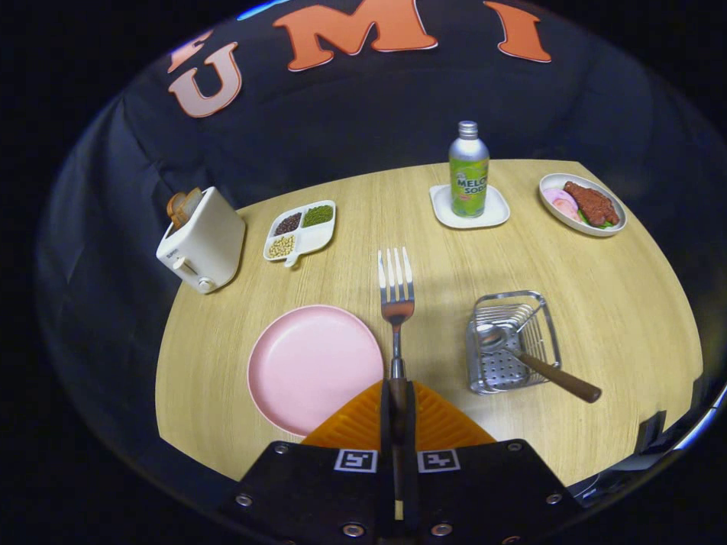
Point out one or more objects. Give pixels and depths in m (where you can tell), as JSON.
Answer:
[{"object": "empty pink plate", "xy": [311, 365], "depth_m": 0.318}, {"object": "bottle", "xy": [469, 170], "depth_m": 0.309}, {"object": "wire cutlery holder", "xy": [511, 343]}, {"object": "wooden-handled spoon", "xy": [542, 366]}, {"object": "fork", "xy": [396, 292]}]

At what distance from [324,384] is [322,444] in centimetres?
24.3

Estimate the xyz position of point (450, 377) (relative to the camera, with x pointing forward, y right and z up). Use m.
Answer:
(0.255, 0.099, -0.141)

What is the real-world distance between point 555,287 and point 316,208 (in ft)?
1.628

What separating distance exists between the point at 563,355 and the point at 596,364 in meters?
0.056

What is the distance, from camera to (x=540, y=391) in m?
0.202

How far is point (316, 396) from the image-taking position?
287 mm

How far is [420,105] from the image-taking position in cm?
47.9

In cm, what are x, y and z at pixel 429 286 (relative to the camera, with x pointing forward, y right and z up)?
(34.4, 9.3, -2.3)

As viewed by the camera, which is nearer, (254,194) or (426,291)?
(426,291)

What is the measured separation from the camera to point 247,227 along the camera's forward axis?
62.2 centimetres

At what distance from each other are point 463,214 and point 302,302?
319 mm

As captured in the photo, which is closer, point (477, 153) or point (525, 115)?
point (477, 153)

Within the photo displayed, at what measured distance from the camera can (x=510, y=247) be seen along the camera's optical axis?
340 millimetres

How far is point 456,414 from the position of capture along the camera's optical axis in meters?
0.090

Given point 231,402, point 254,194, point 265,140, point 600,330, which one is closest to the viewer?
point 600,330

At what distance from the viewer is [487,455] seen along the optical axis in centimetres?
5.2

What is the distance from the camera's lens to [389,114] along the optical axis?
1.686 ft
